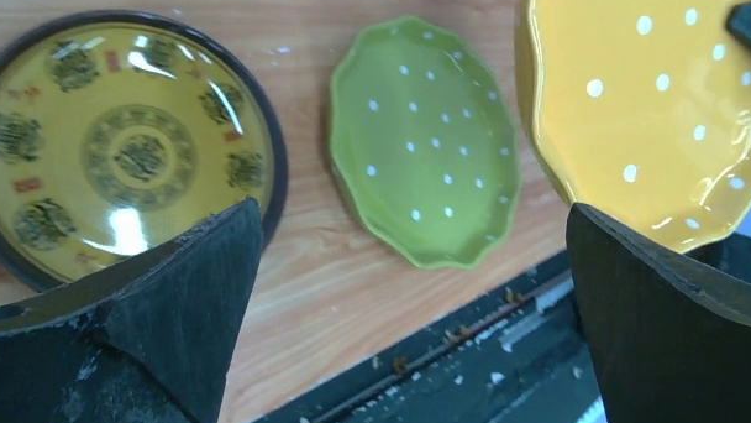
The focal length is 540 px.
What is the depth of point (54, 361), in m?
0.063
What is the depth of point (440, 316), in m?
0.399
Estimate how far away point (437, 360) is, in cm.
39.0
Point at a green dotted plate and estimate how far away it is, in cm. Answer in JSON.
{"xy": [421, 126], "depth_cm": 41.6}
